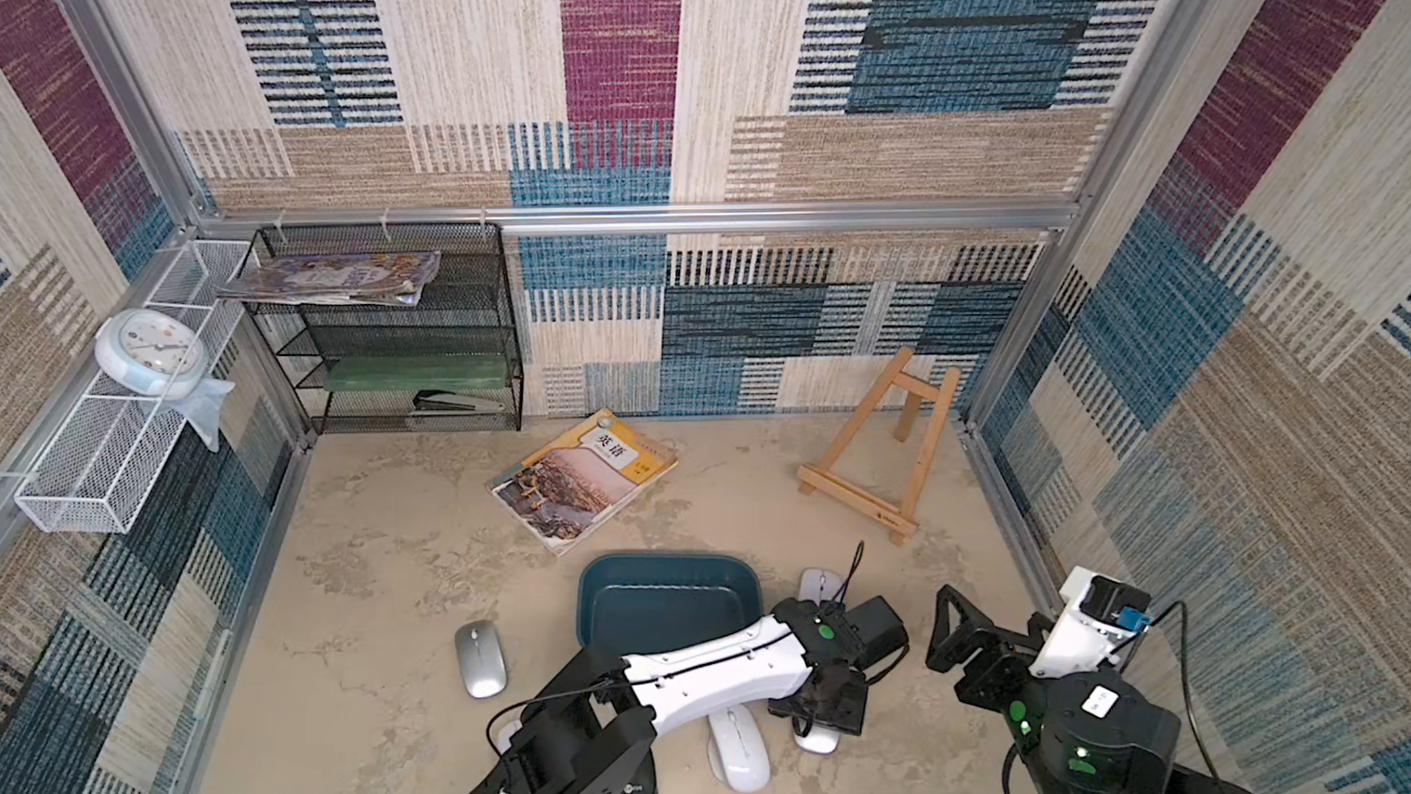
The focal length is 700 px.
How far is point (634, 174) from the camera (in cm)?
92.4
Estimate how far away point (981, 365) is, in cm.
118.5
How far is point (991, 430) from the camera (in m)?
1.22
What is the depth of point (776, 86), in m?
0.84
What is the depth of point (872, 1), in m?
0.77
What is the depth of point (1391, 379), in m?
0.59
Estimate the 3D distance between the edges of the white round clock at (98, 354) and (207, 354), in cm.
9.9
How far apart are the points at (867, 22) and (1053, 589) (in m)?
0.82
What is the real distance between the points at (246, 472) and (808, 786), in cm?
92.4
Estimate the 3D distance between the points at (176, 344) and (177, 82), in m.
0.32
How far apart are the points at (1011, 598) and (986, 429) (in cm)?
35.5
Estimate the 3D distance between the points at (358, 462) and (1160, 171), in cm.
118.3
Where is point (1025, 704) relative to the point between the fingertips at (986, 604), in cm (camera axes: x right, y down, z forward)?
-2.5, 5.9, -10.6
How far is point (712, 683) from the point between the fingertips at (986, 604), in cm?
26.8
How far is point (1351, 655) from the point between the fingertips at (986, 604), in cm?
32.8
